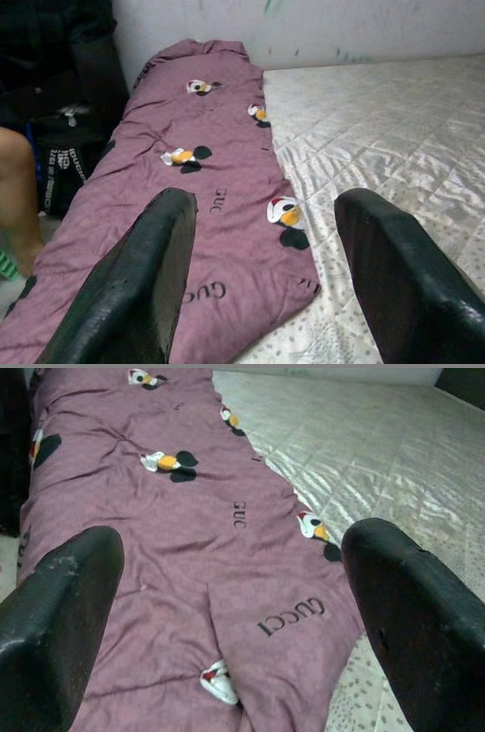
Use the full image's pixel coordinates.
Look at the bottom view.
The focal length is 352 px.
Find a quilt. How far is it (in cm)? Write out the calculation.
Pixel: (192, 515)
Opposite edges: (20, 524), (323, 524)
Apparent span = 323 - 20 = 303 px
Real span ~ 54.3 cm
Depth = focal length * real span / apparent span = 352 * 54.3 / 303 = 63.1 cm
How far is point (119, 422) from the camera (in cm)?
83.1
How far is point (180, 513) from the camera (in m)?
0.616
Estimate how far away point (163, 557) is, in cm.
52.4
